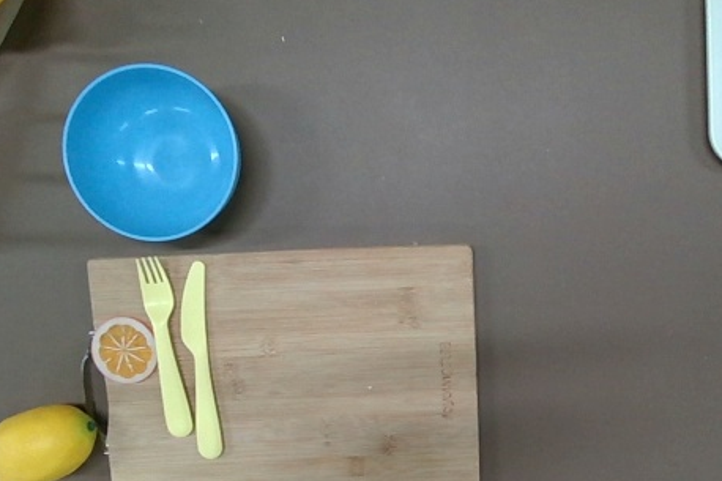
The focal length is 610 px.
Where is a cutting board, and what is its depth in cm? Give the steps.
Pixel: (344, 347)
Edge pixels: (107, 389), (474, 376)
Size in the image = sqrt((474 - 107)^2 + (389 - 376)^2) = 367 px
Actual size ≈ 32.2 cm
Distance from the camera = focal length * actual size / size in the image = 610 * 32.2 / 367 = 53.5 cm
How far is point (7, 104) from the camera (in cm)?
51.4
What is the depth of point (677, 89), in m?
0.528
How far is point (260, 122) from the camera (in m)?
0.522
